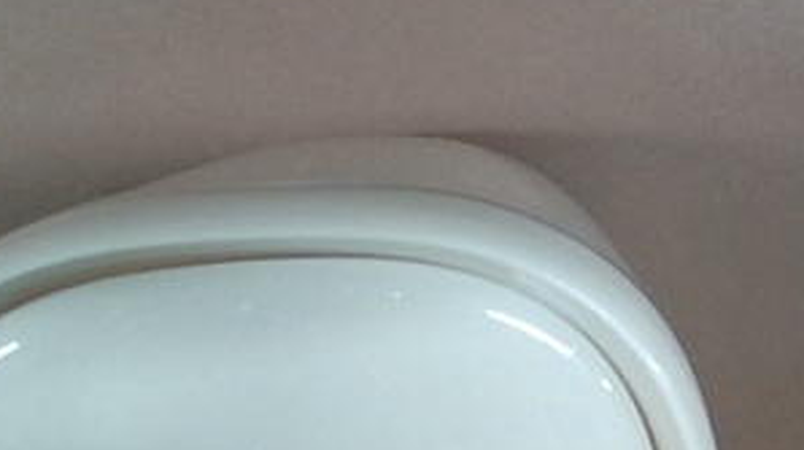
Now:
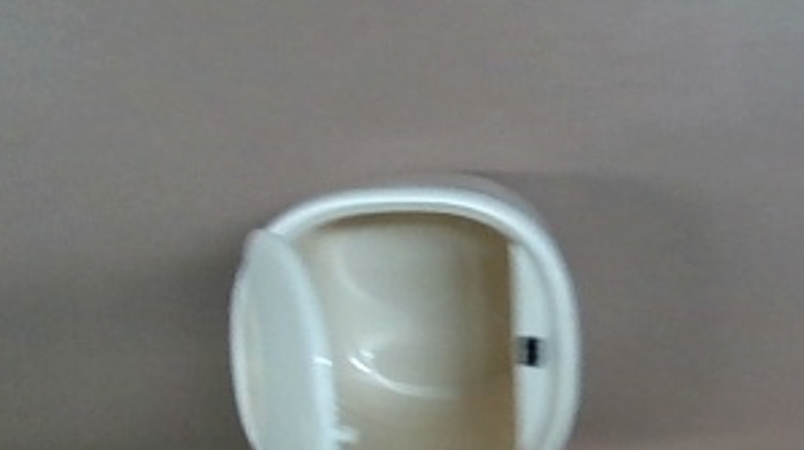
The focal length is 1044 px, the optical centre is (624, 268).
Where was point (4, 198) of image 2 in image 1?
out of view
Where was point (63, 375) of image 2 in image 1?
out of view
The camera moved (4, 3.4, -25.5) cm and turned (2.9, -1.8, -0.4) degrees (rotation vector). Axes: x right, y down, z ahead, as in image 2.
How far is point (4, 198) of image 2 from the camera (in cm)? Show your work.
Match in image 1: out of view, so can't triangulate
Depth ≈ 50.7 cm
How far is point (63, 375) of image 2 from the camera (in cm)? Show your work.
Match in image 1: out of view, so can't triangulate
Depth ≈ 52.5 cm
